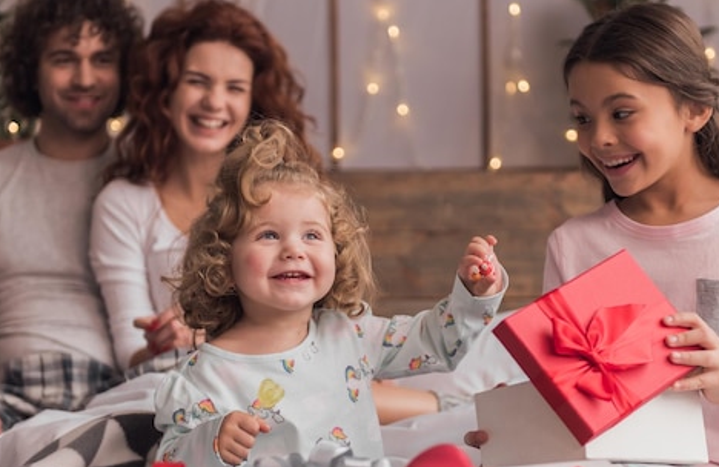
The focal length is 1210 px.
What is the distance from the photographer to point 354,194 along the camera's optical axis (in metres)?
2.87

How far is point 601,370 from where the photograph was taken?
1315 millimetres

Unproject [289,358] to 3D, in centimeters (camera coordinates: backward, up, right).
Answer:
(-152, -16, -9)

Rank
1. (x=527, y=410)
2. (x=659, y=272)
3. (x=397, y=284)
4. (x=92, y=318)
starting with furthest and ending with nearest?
(x=397, y=284) → (x=92, y=318) → (x=659, y=272) → (x=527, y=410)

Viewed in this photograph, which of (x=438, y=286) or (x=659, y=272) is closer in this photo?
(x=659, y=272)

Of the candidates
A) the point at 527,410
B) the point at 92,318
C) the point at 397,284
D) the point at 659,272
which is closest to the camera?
the point at 527,410

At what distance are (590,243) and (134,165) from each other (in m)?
1.07

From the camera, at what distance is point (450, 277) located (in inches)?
114

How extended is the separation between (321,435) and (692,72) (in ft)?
2.27

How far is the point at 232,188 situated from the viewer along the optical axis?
156cm

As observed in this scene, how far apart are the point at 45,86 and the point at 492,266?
54.5 inches

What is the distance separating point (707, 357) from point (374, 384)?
0.92 metres

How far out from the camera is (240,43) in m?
2.43

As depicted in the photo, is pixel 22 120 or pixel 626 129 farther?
pixel 22 120

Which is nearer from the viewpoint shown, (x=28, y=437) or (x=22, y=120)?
(x=28, y=437)

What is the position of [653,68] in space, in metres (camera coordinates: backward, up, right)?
(-1.59, 0.22, 0.39)

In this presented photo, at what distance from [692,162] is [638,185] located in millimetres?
125

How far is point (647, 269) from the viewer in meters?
1.65

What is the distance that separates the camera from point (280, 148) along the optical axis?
1.60m

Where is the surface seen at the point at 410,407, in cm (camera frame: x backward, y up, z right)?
(-219, -31, 9)

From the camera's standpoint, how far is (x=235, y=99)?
240 centimetres

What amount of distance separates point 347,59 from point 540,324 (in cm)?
212

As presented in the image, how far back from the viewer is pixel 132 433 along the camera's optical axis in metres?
1.77
